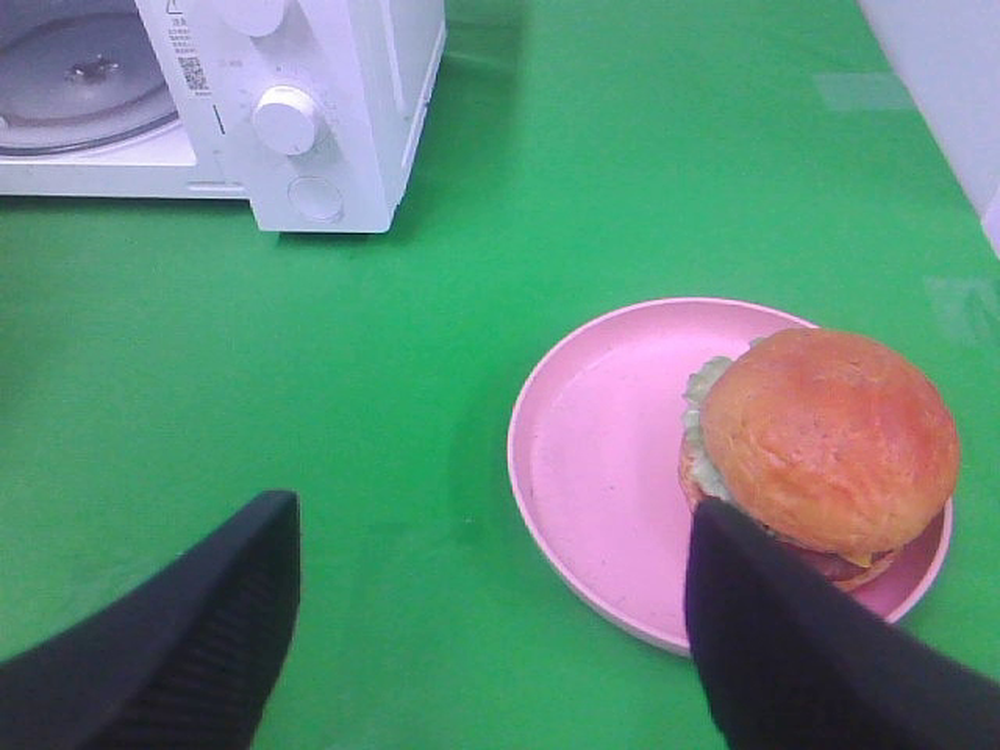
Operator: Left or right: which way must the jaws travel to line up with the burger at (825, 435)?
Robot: Right
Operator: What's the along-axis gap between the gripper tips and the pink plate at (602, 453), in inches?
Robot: 10.4 in
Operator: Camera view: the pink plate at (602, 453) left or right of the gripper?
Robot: Right
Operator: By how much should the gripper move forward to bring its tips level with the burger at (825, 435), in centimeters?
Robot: 17.1 cm
